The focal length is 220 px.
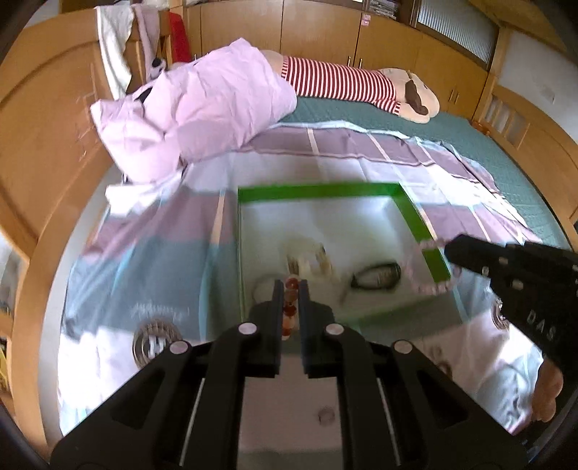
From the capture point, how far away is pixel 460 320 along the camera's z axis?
27.0 centimetres

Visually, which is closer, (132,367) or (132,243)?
(132,367)

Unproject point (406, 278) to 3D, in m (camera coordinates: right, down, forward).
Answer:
(0.190, 0.078, 0.319)

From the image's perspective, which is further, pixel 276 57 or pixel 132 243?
pixel 276 57

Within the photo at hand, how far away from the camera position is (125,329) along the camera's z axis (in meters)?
0.228

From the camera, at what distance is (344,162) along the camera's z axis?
0.509 metres

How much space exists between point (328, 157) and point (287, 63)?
0.541 m

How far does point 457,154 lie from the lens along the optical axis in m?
0.598

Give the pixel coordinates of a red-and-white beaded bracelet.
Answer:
(289, 306)

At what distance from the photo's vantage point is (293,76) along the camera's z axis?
73.1cm

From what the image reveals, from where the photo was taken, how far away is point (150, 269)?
288mm

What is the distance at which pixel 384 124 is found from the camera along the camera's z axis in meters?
0.705

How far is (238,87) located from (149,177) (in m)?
0.319

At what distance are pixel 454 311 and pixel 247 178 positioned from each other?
470 millimetres

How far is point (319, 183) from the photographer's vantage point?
0.334 m

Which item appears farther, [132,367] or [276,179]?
[276,179]

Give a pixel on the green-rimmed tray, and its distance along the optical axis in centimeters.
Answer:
(318,190), 34.2 centimeters

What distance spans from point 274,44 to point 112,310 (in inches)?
45.48

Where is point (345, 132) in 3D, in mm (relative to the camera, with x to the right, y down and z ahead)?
(164, -286, 593)
